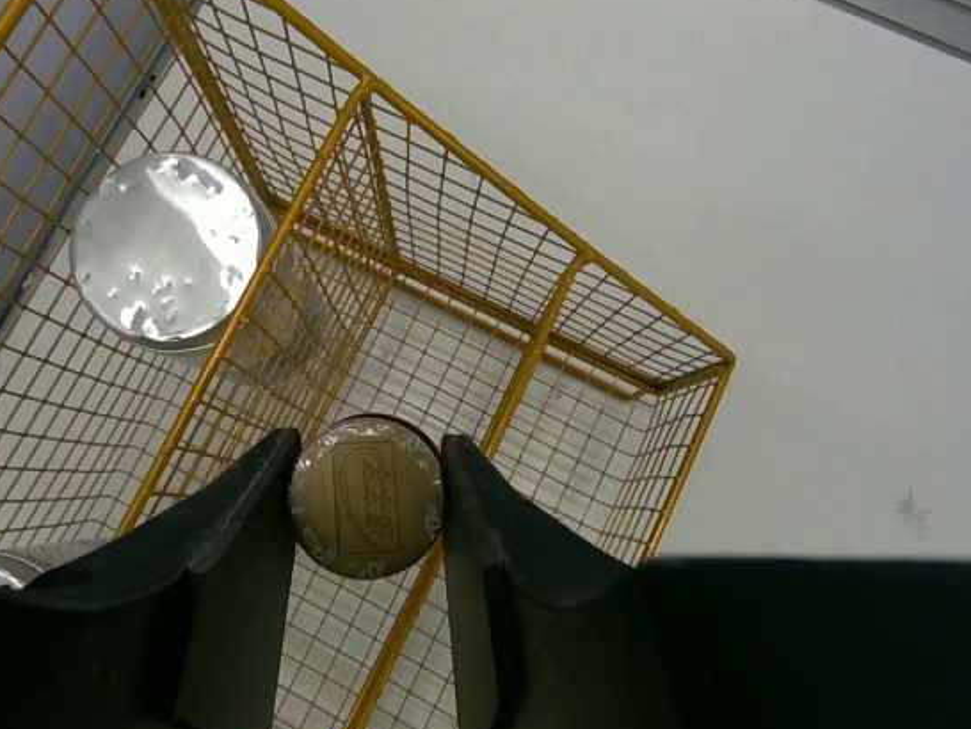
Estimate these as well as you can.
How far off is the gold cap from whoever took this picture? Use metres. A rough figure will do. 0.11
